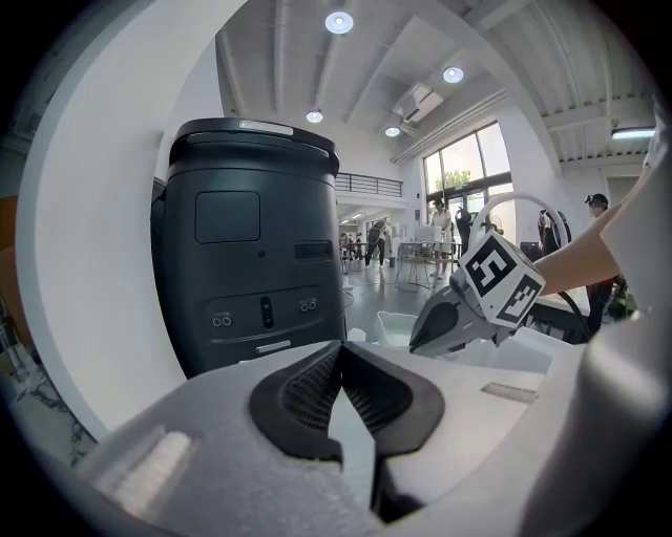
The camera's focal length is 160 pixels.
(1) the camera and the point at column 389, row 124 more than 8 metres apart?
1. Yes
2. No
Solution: 2
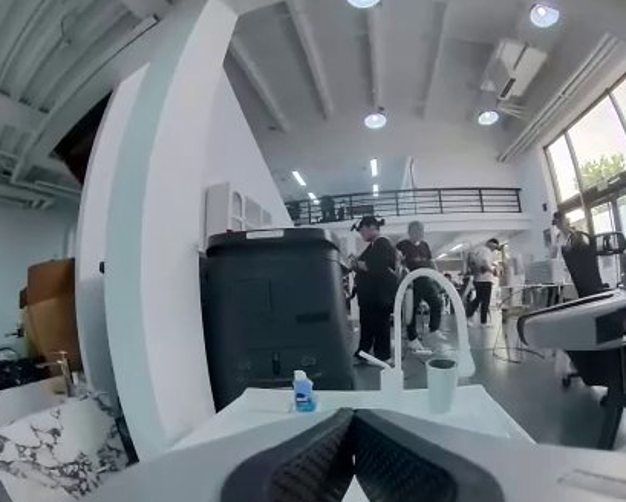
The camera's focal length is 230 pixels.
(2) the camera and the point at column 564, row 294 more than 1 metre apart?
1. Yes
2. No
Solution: 1
